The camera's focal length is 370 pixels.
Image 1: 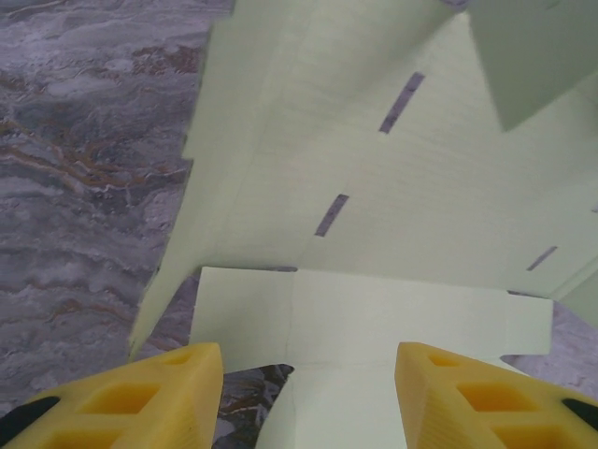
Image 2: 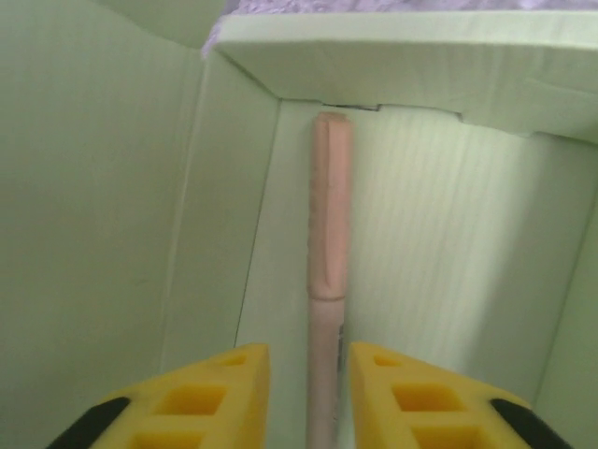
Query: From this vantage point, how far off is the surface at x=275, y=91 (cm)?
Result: 12.5
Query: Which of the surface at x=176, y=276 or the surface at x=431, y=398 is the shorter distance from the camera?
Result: surface at x=431, y=398
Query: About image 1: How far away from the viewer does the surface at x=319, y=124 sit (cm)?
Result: 10.5
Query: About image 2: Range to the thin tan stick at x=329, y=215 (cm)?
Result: 11.5
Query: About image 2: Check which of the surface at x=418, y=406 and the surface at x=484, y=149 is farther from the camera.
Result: surface at x=484, y=149
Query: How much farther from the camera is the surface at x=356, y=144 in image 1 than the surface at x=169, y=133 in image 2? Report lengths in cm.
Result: 2.2
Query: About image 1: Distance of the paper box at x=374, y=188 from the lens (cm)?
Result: 13.0
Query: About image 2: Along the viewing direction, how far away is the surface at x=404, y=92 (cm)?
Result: 10.3
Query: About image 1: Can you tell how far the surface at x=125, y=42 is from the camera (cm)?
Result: 25.8
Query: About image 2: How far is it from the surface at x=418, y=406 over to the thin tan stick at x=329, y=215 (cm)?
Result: 6.0
